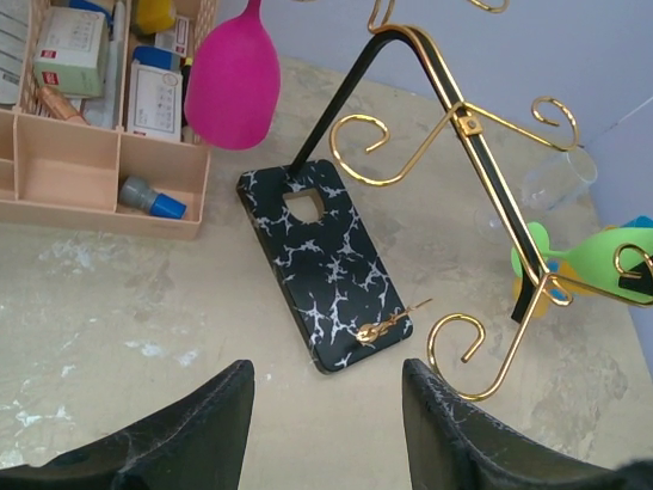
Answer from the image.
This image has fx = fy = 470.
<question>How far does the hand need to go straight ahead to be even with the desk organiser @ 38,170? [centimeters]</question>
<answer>30.9 cm.</answer>
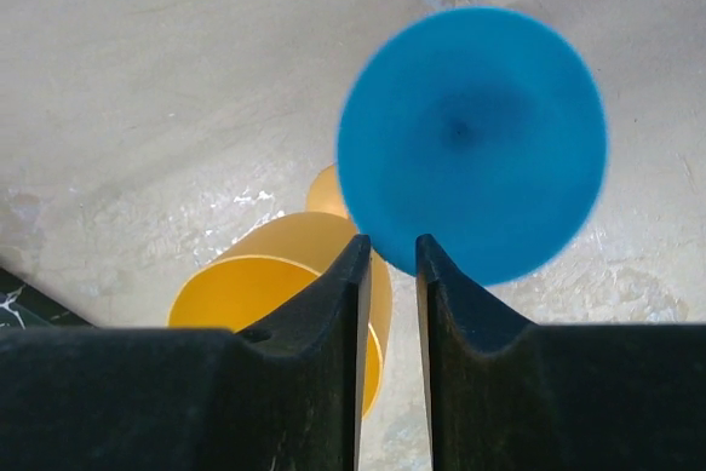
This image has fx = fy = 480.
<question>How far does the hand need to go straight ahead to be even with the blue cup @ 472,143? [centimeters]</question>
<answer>5.3 cm.</answer>
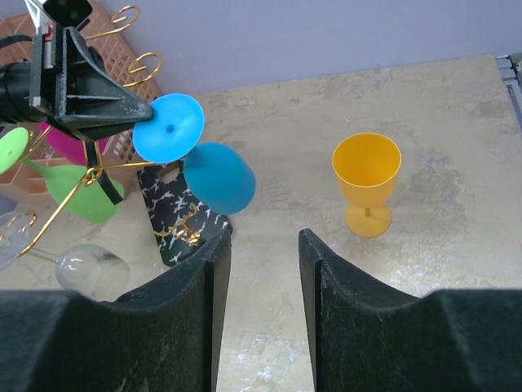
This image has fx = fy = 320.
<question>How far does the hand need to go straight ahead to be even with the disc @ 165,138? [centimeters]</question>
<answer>15.6 cm.</answer>
